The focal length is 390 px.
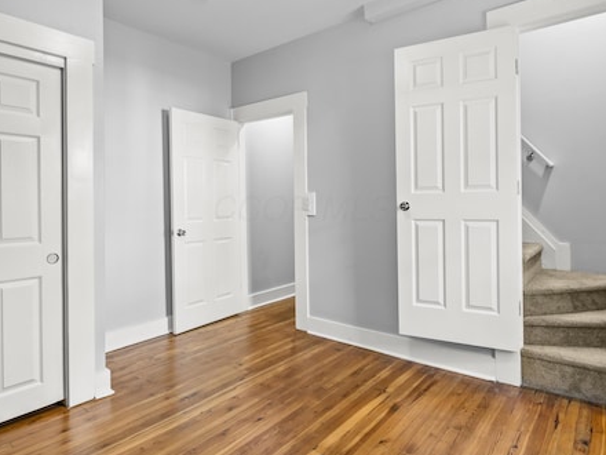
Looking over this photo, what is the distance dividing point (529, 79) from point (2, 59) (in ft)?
12.8

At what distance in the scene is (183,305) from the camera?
11.6ft

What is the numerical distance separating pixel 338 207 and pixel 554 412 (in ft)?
6.40

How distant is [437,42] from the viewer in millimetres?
2491

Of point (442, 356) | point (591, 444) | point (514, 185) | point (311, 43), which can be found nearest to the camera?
point (591, 444)

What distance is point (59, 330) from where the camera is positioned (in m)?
2.23

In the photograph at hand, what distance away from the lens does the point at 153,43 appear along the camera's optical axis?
10.9 feet

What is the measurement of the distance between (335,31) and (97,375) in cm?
308

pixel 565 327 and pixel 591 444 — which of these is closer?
pixel 591 444

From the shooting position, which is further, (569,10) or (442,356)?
(442,356)

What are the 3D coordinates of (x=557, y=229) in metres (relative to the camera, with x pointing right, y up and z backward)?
(2.18, -0.01, -3.35)

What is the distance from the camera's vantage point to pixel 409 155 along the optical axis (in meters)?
2.67

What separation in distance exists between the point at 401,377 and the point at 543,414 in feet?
2.64

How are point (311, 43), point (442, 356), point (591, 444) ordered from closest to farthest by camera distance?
point (591, 444), point (442, 356), point (311, 43)

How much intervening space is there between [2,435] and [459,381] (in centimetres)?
257

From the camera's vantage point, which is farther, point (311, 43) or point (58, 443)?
point (311, 43)

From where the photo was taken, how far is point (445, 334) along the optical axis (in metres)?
2.60

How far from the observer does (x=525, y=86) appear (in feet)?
11.2

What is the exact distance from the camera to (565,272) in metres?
3.22

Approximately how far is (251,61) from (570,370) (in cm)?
360

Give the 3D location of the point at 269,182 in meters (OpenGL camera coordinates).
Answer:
(-0.40, 0.54, -4.58)

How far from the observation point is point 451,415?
7.03 feet

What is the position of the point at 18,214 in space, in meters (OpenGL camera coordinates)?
(-1.51, 0.07, -2.06)
